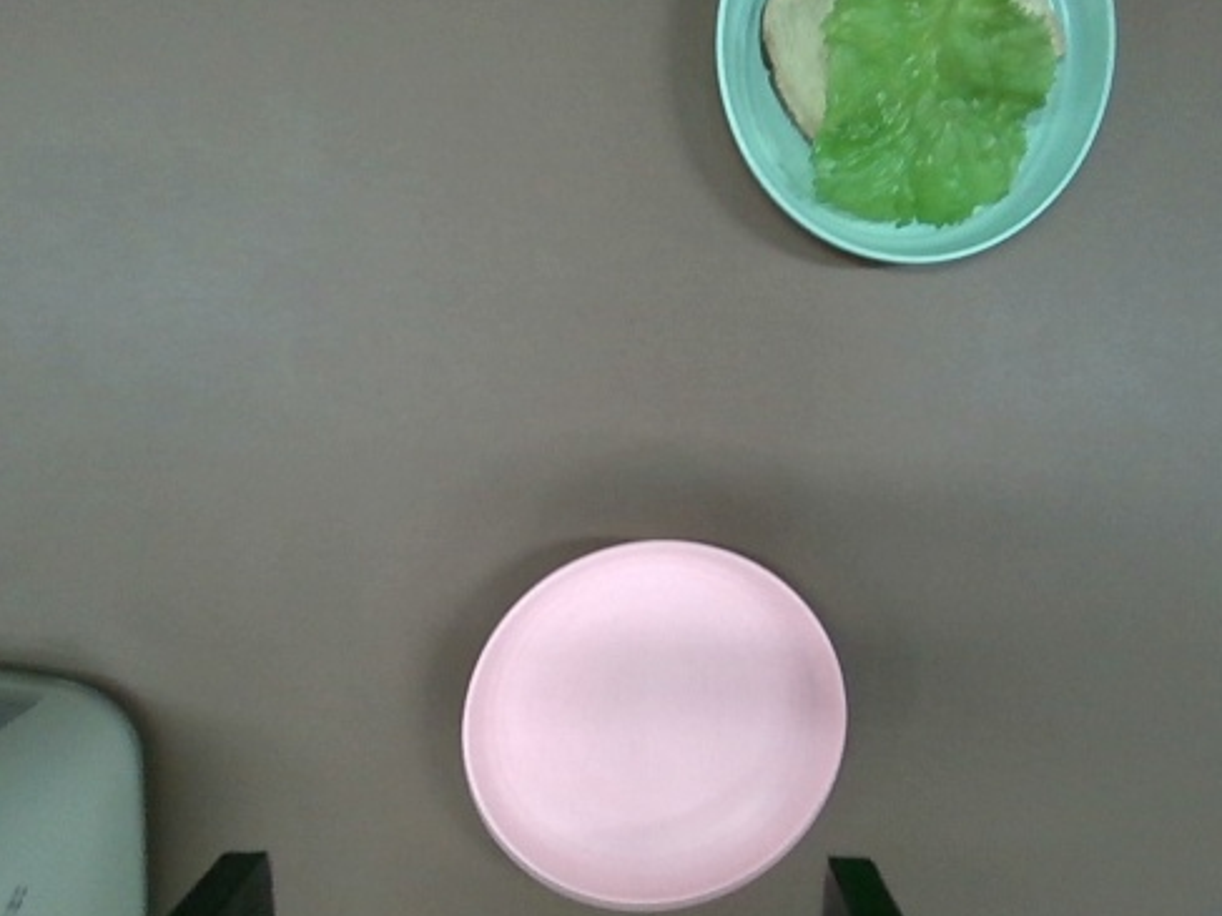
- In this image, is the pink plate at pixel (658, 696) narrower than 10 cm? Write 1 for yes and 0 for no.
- 0
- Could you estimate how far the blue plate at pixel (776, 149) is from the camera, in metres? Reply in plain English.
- The estimated depth of the blue plate at pixel (776, 149) from the camera is 0.466 m.
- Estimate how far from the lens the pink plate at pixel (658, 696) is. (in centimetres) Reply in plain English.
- From the viewpoint of this photo, the pink plate at pixel (658, 696) is 51.7 cm away.
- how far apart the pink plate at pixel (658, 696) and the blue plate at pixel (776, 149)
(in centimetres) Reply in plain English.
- A string stretched from the pink plate at pixel (658, 696) to the blue plate at pixel (776, 149) would measure 28.0 cm.
